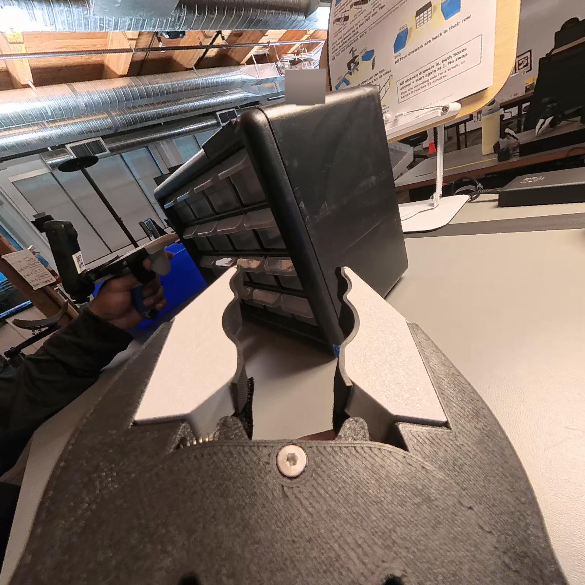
Operator: Tell me how far into the scene the point at (465, 347) sits, measured from the camera.
Robot: 204 millimeters
Operator: Tell me how far into the scene the point at (199, 95) sits, measured from the camera.
Robot: 4942 millimeters
Operator: Depth reading at the point at (525, 36)?
Robot: 4373 millimeters
Operator: Compute the depth of the point at (566, 540) in camera coordinates.
Robot: 107 millimeters
Operator: Estimate depth: the point at (55, 405).
Robot: 368 millimeters
Operator: Estimate, in the real 3D scene, the distance from the point at (235, 140) to the point at (55, 405).
Robot: 463 millimeters
